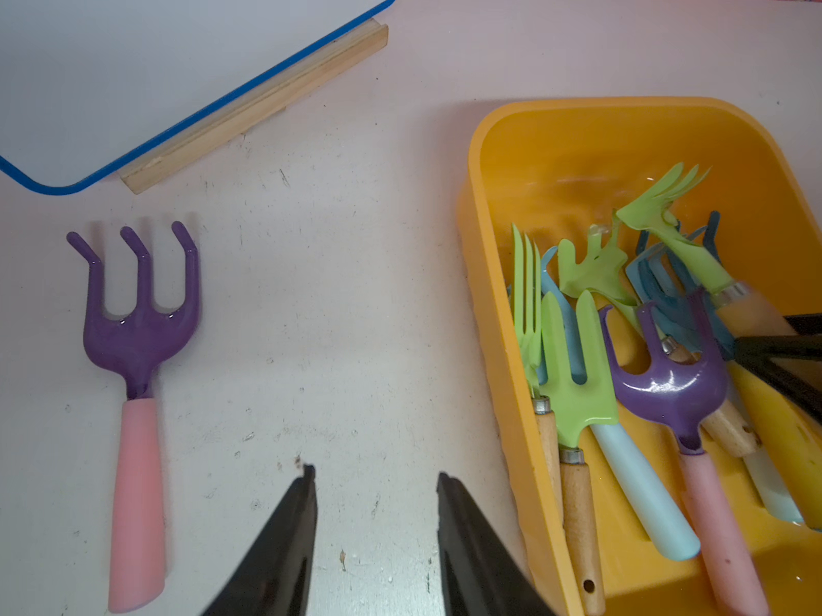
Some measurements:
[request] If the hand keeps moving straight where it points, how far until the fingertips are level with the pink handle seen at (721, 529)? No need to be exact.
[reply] Estimated 3 in.
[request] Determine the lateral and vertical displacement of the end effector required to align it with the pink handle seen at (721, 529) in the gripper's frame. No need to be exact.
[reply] It's 9 in to the right and 5 in down.
